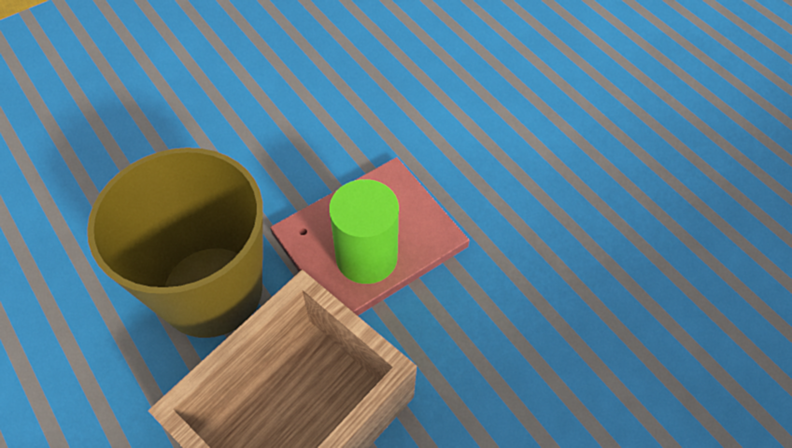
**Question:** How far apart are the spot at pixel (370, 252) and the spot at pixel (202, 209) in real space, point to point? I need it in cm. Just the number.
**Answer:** 10

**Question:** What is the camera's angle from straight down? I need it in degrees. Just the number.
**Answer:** 32

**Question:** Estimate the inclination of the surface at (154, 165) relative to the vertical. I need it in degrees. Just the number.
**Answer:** 9

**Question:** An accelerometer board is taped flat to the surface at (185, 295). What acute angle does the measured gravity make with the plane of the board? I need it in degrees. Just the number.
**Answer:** 8

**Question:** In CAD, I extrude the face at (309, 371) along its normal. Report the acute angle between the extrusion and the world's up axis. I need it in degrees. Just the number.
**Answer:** 0

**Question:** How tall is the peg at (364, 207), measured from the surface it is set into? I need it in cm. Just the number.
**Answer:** 5

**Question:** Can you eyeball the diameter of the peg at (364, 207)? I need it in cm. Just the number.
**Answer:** 4

